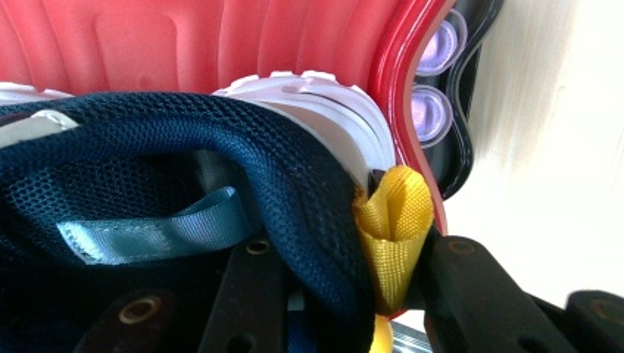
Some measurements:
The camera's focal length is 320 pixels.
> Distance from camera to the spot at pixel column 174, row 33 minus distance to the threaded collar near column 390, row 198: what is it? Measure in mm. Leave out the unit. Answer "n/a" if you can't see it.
n/a
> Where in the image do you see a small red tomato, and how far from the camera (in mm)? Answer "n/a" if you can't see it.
n/a
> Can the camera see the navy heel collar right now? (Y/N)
Y
